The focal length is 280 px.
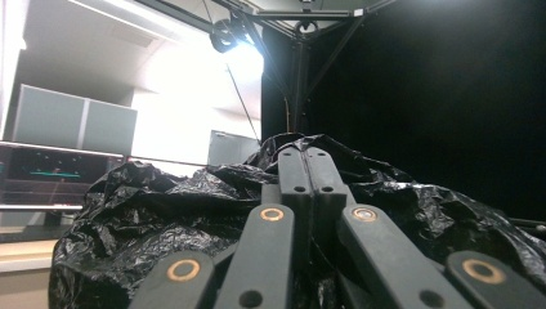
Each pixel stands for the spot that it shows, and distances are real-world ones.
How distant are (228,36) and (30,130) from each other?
1.379 m

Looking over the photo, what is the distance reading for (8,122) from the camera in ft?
5.642

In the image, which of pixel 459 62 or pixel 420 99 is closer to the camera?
pixel 459 62

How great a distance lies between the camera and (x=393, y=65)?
4.175ft

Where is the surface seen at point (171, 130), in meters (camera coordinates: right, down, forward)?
(-1.562, -0.366, 4.277)

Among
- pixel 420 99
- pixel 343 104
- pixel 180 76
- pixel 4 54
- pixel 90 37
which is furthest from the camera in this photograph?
pixel 180 76

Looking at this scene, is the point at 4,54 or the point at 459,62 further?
the point at 4,54

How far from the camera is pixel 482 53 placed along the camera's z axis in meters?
0.984

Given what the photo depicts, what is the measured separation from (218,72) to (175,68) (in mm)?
565

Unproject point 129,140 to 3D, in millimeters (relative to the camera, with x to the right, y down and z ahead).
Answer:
(-1089, -102, 2098)

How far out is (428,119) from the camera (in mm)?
1133

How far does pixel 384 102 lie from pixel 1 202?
1.934 m

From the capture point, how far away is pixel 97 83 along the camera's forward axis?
3613 millimetres

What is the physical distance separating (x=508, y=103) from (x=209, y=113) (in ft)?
13.975

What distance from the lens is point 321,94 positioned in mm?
1641

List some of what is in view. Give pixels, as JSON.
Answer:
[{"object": "bag", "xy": [129, 219]}]

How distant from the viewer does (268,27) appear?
1654 mm

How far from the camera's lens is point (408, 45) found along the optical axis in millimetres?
1213
